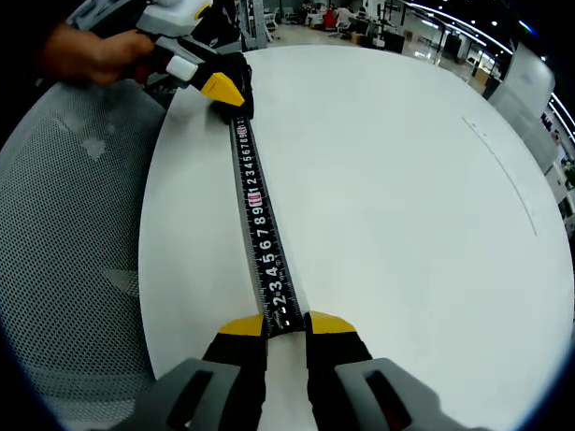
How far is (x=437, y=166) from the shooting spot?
0.19 metres

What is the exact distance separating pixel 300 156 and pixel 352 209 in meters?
0.07

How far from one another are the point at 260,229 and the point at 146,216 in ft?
0.42

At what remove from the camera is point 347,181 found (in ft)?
0.58

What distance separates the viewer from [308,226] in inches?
6.13

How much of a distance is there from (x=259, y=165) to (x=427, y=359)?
0.752 feet

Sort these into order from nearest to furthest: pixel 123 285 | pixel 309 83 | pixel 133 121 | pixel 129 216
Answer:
pixel 123 285
pixel 129 216
pixel 133 121
pixel 309 83

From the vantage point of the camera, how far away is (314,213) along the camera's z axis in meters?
0.16

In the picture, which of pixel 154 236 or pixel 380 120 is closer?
pixel 154 236

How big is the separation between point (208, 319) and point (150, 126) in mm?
307

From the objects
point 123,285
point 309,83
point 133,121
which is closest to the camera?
point 123,285

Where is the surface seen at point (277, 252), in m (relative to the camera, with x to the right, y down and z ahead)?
(-0.007, 0.026, 0.133)

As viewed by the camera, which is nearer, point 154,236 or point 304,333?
point 304,333

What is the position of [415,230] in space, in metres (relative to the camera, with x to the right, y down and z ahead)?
(0.114, 0.013, 0.150)

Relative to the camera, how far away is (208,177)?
0.19 metres

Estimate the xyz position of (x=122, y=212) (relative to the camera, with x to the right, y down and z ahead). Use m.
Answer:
(-0.190, -0.005, 0.171)

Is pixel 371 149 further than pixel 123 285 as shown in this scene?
Yes

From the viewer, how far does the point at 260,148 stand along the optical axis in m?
0.20

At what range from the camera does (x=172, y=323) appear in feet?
0.39

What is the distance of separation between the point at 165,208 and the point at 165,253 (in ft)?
0.16

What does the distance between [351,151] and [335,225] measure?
0.09 metres

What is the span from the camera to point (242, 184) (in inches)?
6.61

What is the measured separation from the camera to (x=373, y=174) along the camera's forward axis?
180 millimetres
